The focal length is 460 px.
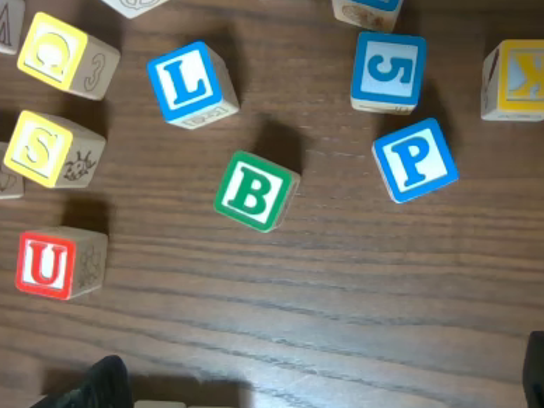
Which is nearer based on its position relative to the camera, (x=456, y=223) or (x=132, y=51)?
(x=456, y=223)

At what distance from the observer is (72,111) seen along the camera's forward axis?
0.861ft

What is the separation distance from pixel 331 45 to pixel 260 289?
0.435 ft

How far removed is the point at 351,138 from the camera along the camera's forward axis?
23.2cm

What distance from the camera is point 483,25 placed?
21.7cm

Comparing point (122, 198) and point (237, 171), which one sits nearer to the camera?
point (237, 171)

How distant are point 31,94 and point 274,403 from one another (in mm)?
218

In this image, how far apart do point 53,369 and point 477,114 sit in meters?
0.273

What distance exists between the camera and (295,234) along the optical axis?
0.787 feet

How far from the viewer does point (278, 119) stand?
239mm

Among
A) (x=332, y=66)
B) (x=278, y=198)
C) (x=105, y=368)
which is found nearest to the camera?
(x=105, y=368)

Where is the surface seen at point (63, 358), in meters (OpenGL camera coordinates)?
(-0.119, -0.089, -0.270)

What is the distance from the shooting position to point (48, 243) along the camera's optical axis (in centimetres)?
23.5

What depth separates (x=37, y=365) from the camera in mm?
274

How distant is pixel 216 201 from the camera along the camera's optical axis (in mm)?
216

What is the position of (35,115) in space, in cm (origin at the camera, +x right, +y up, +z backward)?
(-11.5, 4.3, -23.3)

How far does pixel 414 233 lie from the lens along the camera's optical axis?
22.7 cm

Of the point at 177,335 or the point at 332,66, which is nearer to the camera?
the point at 332,66

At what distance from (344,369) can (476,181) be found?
11.9 centimetres

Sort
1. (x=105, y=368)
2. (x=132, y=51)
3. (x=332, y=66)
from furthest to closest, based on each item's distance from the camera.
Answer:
(x=132, y=51) > (x=332, y=66) > (x=105, y=368)

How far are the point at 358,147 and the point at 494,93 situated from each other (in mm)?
69

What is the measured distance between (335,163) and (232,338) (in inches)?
4.34

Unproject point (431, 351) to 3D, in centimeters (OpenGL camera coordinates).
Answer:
(8.3, -7.7, -22.8)
